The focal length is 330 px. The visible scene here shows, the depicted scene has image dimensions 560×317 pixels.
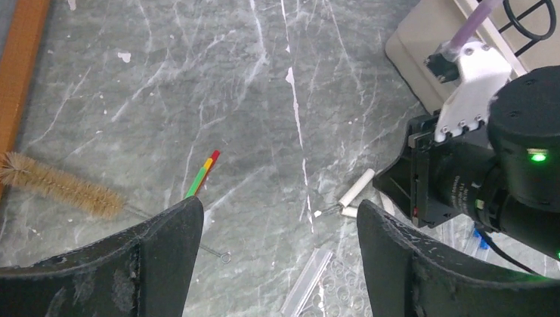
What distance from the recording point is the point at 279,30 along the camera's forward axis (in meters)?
0.401

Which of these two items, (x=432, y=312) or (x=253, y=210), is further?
(x=253, y=210)

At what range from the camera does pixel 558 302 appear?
0.039 meters

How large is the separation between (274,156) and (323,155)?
0.059 m

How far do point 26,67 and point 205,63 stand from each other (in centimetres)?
15.7

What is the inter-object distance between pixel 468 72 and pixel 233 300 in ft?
0.931

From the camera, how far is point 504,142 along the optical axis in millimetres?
165

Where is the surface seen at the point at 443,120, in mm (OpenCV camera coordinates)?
(130, -30, 253)

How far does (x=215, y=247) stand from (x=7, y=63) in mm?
238

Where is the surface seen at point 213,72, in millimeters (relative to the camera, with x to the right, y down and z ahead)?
(-73, -94, 362)

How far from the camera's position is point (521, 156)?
16.2 cm

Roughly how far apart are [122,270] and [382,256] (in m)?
0.077

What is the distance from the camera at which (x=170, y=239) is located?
0.363 feet

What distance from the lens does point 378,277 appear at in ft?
0.359

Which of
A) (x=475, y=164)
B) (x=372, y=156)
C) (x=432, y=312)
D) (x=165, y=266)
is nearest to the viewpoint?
(x=432, y=312)

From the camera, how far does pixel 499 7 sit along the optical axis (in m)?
0.457

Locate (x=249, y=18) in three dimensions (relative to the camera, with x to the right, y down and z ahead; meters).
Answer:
(-0.037, -0.166, 0.392)

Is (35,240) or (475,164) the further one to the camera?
(35,240)

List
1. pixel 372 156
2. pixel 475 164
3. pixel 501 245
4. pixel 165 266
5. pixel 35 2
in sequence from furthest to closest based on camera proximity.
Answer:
pixel 501 245, pixel 372 156, pixel 35 2, pixel 475 164, pixel 165 266

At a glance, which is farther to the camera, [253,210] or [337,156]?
[337,156]

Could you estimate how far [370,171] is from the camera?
1.282 feet

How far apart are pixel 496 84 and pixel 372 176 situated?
17.9cm

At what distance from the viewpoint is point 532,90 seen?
0.168 metres
